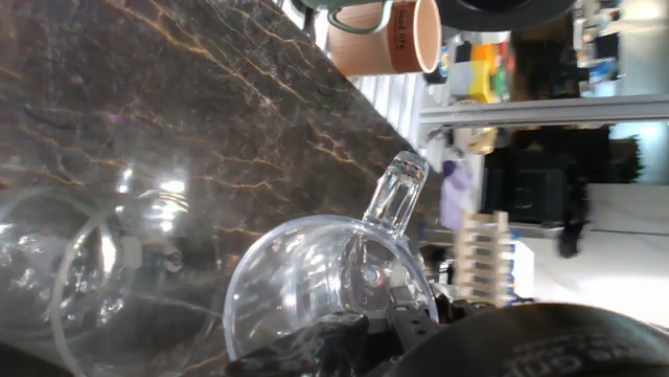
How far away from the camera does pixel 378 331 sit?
0.443ft

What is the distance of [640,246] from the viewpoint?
2791mm

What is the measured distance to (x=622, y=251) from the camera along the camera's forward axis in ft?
9.291

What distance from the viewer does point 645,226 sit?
2.855 m

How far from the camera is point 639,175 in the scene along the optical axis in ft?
9.572

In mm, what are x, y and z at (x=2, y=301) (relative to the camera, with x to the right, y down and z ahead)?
(-146, 47, 204)

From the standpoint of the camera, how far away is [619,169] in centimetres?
298.7

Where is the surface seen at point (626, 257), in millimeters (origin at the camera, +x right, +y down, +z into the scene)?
(1684, 386, 2807)

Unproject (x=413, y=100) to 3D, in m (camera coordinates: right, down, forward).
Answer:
(0.091, -0.115, 0.597)

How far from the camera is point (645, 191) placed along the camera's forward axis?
285.4cm

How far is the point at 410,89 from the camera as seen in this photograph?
589mm

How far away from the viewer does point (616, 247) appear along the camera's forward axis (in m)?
2.860
